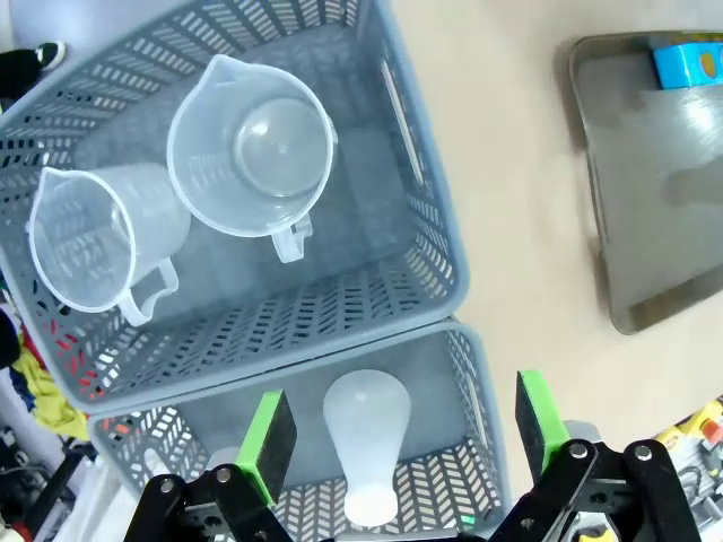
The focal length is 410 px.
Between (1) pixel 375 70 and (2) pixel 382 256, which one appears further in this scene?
(2) pixel 382 256

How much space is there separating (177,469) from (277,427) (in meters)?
0.310

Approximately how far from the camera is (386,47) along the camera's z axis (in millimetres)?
200

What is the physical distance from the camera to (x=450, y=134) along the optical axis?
0.321 m

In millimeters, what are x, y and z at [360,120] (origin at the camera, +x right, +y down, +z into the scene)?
(-3, -125, 311)

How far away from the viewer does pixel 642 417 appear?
42.9cm

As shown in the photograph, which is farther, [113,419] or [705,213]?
[705,213]

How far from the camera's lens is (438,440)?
0.413 m

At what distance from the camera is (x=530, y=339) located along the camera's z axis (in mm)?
384

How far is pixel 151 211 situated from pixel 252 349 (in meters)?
0.117

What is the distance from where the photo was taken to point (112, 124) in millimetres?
298

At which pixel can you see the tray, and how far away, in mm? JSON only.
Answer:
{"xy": [650, 192], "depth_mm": 333}

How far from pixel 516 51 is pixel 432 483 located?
0.415m

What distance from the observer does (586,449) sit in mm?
89

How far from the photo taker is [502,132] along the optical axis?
12.64 inches

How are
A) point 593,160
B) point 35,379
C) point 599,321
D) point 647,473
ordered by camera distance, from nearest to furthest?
point 647,473 < point 593,160 < point 599,321 < point 35,379

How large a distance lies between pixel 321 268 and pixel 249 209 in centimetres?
9.6

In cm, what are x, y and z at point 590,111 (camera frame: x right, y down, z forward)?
(20.3, -14.9, 30.9)
